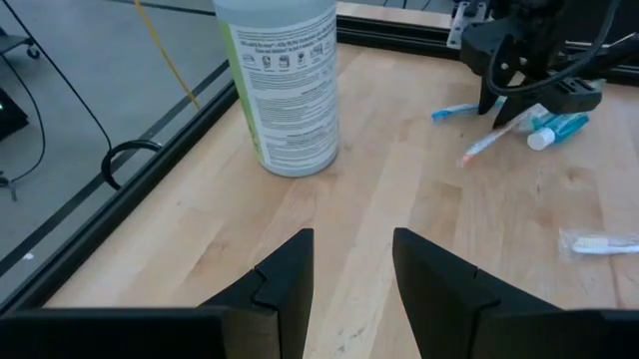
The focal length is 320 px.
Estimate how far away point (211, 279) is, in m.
0.315
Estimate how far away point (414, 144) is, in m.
0.422
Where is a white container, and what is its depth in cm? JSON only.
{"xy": [278, 31], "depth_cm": 25.7}
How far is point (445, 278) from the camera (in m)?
0.070
